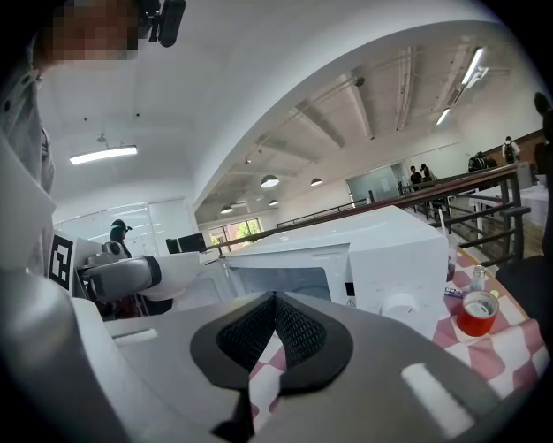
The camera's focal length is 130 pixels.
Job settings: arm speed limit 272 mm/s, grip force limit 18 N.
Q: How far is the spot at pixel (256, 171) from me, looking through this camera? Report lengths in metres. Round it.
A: 4.2 m
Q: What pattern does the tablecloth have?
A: It has a red and white checked pattern.
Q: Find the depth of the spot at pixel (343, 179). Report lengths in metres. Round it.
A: 4.6 m
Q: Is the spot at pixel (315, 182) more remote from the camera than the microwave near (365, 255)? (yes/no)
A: Yes
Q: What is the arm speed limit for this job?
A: 272 mm/s
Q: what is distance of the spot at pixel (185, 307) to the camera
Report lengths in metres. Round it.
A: 0.3 m
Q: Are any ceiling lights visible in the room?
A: Yes, there are several lights on the ceiling.
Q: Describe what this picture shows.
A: A wrist or hand-held gripper camera looks across a table at a white box-shaped appliance with its door open, in a large bright room with a railing and a few people in the background.
